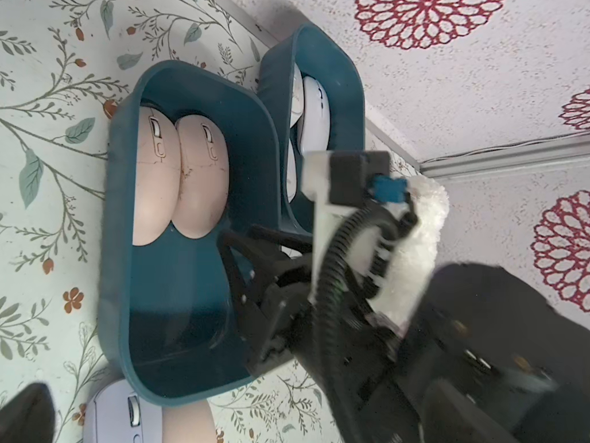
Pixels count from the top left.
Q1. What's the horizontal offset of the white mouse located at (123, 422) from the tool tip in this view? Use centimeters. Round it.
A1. 9 centimeters left.

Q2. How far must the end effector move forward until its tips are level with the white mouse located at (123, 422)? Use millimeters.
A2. I'd say 115 millimeters.

